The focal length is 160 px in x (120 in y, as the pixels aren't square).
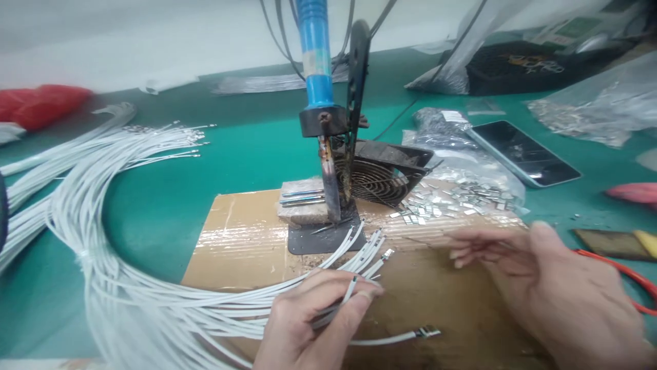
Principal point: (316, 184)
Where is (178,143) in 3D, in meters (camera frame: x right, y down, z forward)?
(-0.375, -0.149, 0.441)

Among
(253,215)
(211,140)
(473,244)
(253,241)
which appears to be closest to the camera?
(473,244)

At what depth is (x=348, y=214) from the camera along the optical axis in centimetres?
25.0

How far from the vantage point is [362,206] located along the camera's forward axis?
259 mm

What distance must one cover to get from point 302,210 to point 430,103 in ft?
1.72

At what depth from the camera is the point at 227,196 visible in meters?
0.31

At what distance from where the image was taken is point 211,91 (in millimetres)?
620

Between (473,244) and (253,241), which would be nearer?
(473,244)

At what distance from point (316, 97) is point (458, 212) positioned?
0.889ft

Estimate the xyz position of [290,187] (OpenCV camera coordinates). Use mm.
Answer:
(-39, 4, 238)

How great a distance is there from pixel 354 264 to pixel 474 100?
0.58 meters

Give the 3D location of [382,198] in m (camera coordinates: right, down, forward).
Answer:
(0.094, 0.025, 0.234)

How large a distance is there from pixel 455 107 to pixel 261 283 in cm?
62.4

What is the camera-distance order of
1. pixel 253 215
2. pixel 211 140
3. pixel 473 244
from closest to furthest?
pixel 473 244 → pixel 253 215 → pixel 211 140

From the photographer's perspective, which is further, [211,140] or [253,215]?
[211,140]

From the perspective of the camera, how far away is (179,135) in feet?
1.51

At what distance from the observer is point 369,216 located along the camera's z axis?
24.8cm

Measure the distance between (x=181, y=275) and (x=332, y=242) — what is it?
8.77 inches

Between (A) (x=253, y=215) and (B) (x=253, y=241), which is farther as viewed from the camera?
(A) (x=253, y=215)

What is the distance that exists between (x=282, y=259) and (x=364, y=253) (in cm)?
11.3

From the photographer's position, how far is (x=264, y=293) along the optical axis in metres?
0.19

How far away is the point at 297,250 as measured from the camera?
8.95 inches

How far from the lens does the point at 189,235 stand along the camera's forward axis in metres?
0.27
